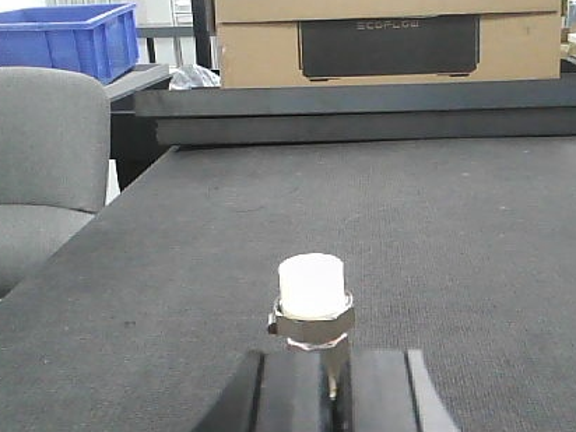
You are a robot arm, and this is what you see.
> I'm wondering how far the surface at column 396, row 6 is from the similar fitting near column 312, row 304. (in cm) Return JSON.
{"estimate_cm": 64.8}
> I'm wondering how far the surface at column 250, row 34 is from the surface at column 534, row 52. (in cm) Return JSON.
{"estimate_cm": 37.1}
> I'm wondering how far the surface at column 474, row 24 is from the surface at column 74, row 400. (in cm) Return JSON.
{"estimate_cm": 69.1}
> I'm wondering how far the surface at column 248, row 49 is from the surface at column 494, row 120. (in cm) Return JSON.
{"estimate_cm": 33.9}
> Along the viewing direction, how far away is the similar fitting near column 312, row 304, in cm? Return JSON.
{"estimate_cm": 32.9}
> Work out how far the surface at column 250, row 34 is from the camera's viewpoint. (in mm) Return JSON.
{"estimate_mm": 911}
